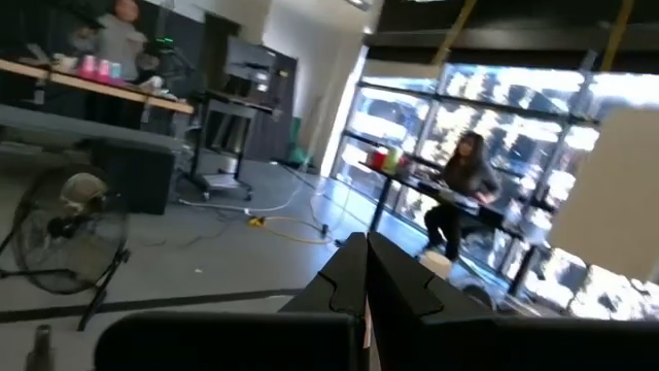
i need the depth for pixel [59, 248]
1.43 m
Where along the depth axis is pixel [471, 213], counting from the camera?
2.09 m
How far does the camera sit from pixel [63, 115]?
2.30 m
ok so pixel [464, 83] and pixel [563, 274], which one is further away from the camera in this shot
pixel [464, 83]
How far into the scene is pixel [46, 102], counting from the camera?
2.23 m
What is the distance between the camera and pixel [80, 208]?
1.44 m
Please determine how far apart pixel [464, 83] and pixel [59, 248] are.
3.96 m
